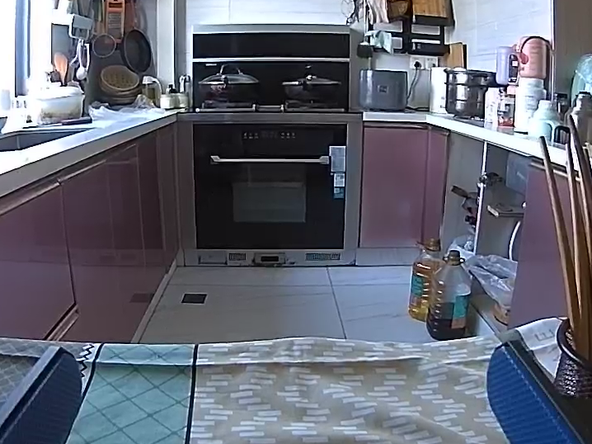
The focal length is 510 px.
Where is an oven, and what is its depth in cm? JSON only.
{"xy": [271, 191], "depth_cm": 250.8}
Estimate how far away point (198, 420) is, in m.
0.33
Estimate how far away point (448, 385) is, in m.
0.36
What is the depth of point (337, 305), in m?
2.16
